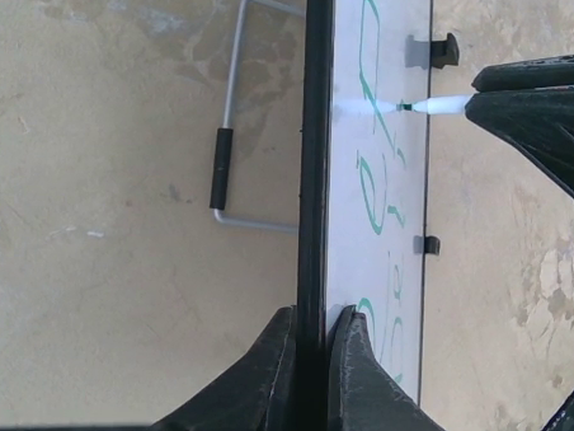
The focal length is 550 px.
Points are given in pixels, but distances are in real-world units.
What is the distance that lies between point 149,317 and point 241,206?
92 mm

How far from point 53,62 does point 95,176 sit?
0.224 ft

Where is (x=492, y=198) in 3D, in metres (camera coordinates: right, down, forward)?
(0.177, -0.014, 0.453)

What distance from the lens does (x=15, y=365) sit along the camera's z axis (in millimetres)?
328

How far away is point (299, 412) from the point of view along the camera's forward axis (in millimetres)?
107

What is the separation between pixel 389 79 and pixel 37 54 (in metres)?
0.222

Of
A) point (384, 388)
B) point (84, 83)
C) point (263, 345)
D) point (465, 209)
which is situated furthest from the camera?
point (465, 209)

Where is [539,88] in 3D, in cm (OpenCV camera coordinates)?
(10.4, -5.2, 21.5)

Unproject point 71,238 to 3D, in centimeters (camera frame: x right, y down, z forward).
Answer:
(-12.6, 1.4, 33.7)

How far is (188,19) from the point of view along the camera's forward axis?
36.0 centimetres

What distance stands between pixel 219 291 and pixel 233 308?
15mm

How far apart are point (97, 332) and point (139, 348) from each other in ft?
0.089

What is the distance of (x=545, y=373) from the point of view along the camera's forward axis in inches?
18.88

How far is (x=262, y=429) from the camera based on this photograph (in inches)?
2.90

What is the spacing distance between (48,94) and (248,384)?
0.289 m

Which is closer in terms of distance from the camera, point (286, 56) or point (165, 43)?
point (165, 43)

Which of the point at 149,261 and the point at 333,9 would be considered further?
the point at 149,261

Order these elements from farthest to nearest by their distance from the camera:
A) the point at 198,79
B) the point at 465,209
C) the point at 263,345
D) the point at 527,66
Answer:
1. the point at 465,209
2. the point at 198,79
3. the point at 527,66
4. the point at 263,345

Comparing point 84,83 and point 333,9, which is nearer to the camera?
point 333,9

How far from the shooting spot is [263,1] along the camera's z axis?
0.377 meters

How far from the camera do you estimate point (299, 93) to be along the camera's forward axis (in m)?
0.388

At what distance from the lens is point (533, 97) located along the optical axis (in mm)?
212

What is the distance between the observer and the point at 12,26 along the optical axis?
32.5cm
